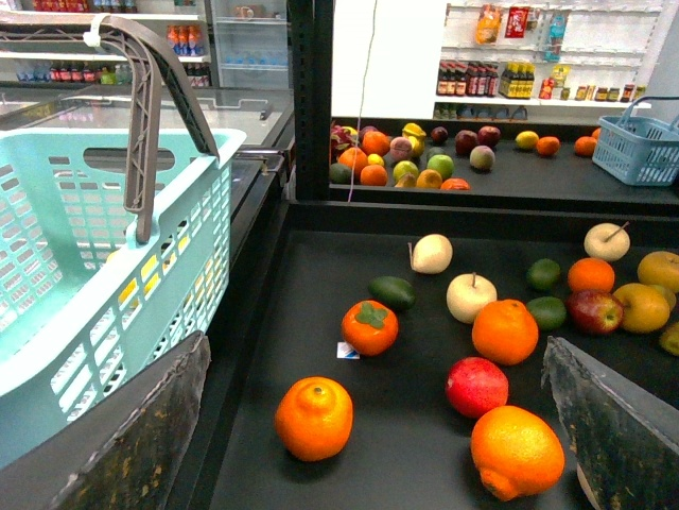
teal basket position in the image = [64, 244]
the orange at [519, 452] ↔ point [313, 396] distance (metres) = 0.22
red fruit position in the image = [476, 386]
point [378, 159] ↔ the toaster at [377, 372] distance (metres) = not visible
point [451, 320] vs the tangerine at [315, 418] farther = point [451, 320]
